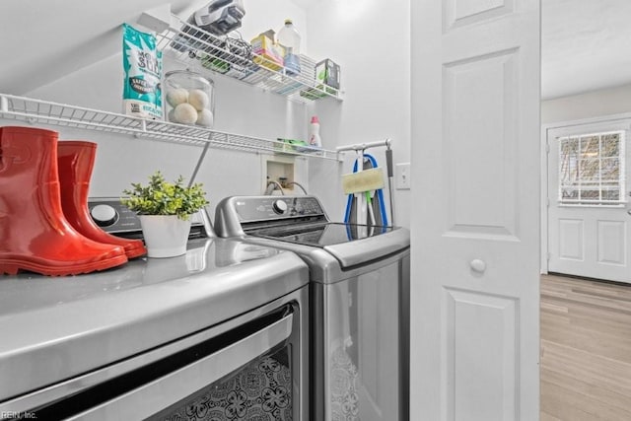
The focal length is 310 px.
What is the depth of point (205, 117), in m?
1.157
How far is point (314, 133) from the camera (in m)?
1.827
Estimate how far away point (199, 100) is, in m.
1.139
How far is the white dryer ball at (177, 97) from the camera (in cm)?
109.9
